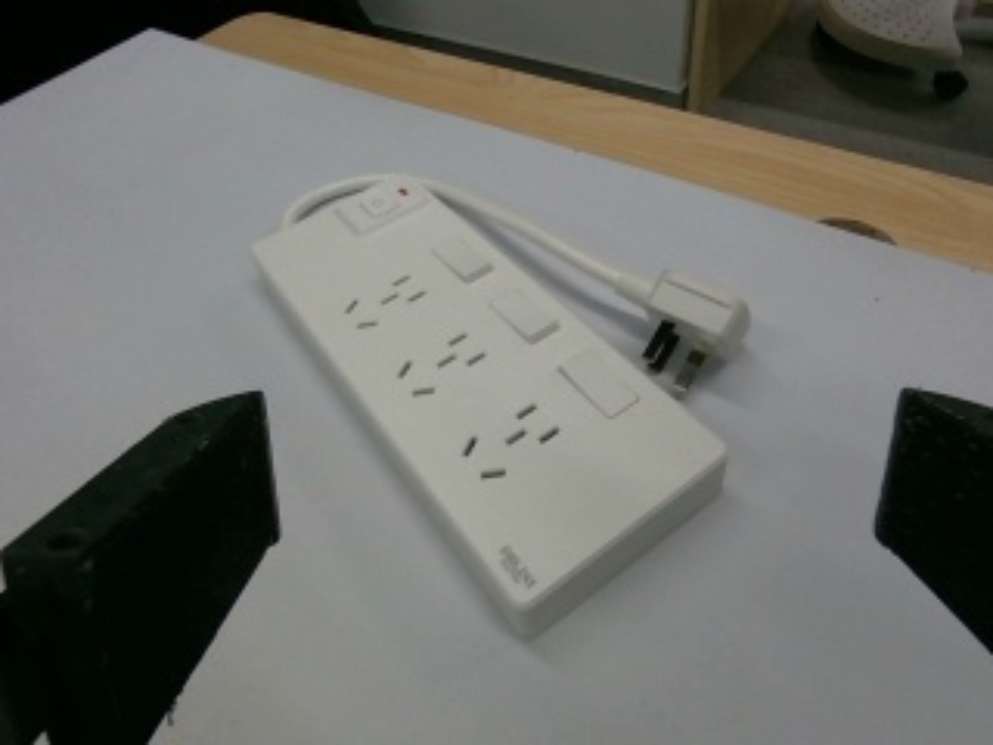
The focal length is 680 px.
Tell me how far into the scene the plug at x=702, y=315 sits, measured from the camera.
[A] 527 millimetres
[B] 244 millimetres
Answer: B
depth of the power strip at x=557, y=457
[A] 92 millimetres
[B] 339 millimetres
[C] 142 millimetres
[D] 219 millimetres
Answer: D
What's the actual width across the power strip at x=557, y=457?
[A] 213 millimetres
[B] 135 millimetres
[C] 85 millimetres
[D] 54 millimetres
Answer: C
